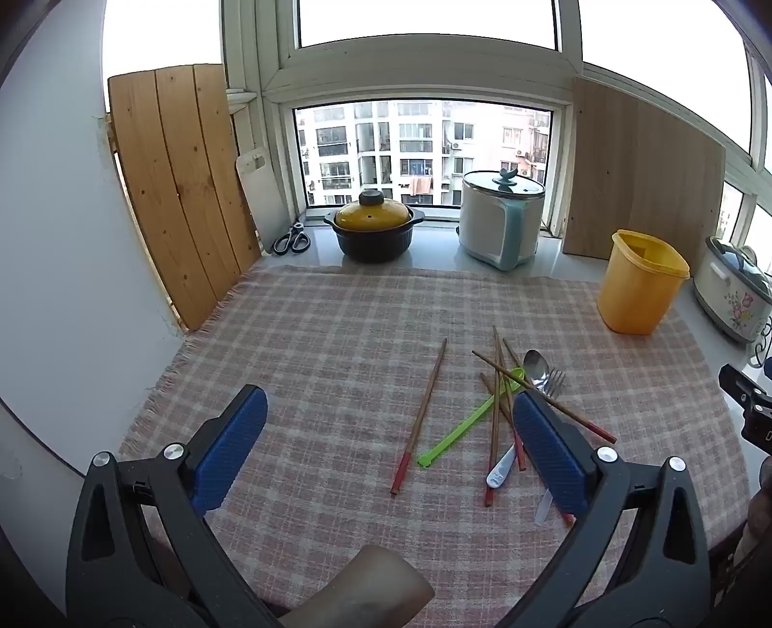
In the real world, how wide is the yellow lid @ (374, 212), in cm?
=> 13.3 centimetres
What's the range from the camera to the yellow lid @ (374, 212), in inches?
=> 21.1 inches
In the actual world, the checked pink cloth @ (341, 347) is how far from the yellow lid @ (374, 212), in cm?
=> 26.7 centimetres
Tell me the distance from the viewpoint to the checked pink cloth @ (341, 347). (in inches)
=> 16.0 inches
